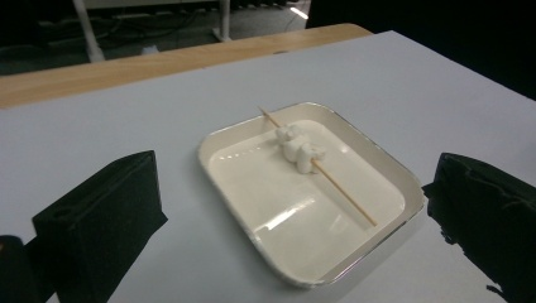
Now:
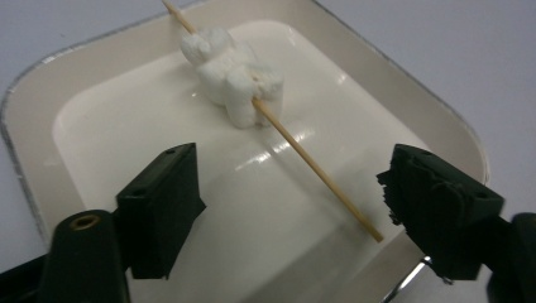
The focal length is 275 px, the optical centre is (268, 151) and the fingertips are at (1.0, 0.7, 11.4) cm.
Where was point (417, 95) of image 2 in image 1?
[390, 162]
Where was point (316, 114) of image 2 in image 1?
[339, 169]
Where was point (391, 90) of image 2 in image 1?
[377, 159]
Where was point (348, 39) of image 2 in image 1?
[354, 133]
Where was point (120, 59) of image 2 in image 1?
[238, 136]
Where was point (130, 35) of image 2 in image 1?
[245, 125]
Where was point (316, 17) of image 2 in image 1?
[337, 120]
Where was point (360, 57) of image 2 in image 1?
[361, 142]
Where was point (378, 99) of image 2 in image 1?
[371, 164]
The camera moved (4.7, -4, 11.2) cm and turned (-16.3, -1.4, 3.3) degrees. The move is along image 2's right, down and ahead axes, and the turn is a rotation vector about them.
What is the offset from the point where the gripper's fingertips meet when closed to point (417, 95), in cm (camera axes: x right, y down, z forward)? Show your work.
In image 1: (390, 162)
Lens distortion: small
Corrected for the turn = (390, 162) rotated by (16.3, 1.4, -3.3) degrees = (401, 74)
Disparity in y = 74 - 95 = -21 px
Pixels from centre = 74 - 151 = -77 px
Depth = (focal length * move down - pixels from centre * move ahead) / disparity = (275 * (-4) - (-77) * 11.2) / (-21) = (-1100 - (-862.4)) / (-21) = -237.6 / (-21) = 11.3 cm
Right of the camera = (x - centre x) * depth / focal length = (417 - 268) * 11.3 / 275 = 6.1 cm
Down from the camera = (y - centre y) * depth / focal length = (95 - 151) * 11.3 / 275 = -2.3 cm
From the fingertips = (right, down, depth) - fingertips = (6.1, -2.3, 11.3) - (1.0, 0.7, 11.4) = (5.1, -3.0, -0.1) cm
Between the fingers? no
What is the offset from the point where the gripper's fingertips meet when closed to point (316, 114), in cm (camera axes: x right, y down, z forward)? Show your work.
In image 1: (339, 169)
Lens distortion: small
Corrected for the turn = (339, 169) rotated by (16.3, 1.4, -3.3) degrees = (347, 85)
Disparity in x = 347 - 316 = 31 px
Pixels from centre = 347 - 268 = 79 px
Depth = (focal length * move right - pixels from centre * move ahead) / disparity = (275 * 4.7 - 79 * 11.2) / 31 = (1292.5 - 884.8) / 31 = 407.7 / 31 = 13.2 cm
Right of the camera = (x - centre x) * depth / focal length = (316 - 268) * 13.2 / 275 = 2.3 cm
Down from the camera = (y - centre y) * depth / focal length = (114 - 151) * 13.2 / 275 = -1.8 cm
From the fingertips = (right, down, depth) - fingertips = (2.3, -1.8, 13.2) - (1.0, 0.7, 11.4) = (1.3, -2.5, 1.8) cm
Between the fingers? no
